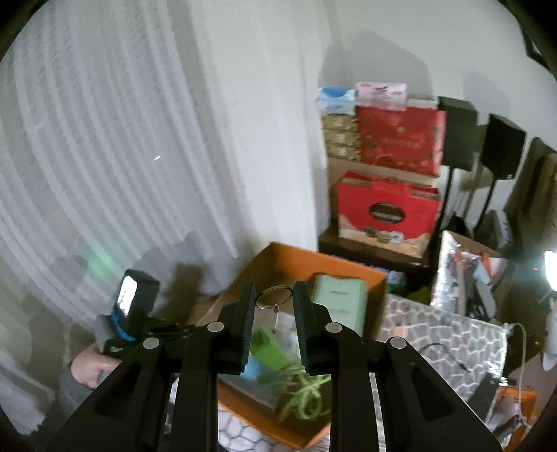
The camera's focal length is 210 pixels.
Distance from the orange box at (x=313, y=264) to the green tag at (x=269, y=351) in inches? Digits only.
7.2

How long would a straight line from the grey stone-pattern cloth at (x=438, y=333) to point (x=285, y=160) be in inches? Digits only.
20.0

i need the depth for the grey stone-pattern cloth at (x=438, y=333)
Answer in inches. Digits only.
11.0

How far does point (x=230, y=157) lie from the point of view of this shot in inches? Digits only.
14.5

